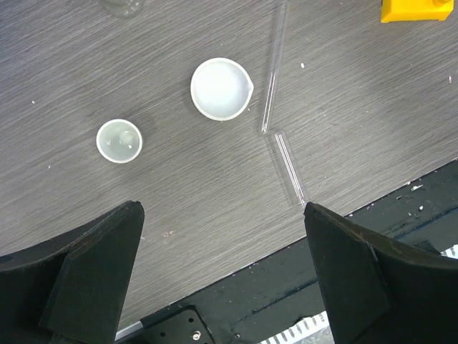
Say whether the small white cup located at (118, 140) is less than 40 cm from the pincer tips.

yes

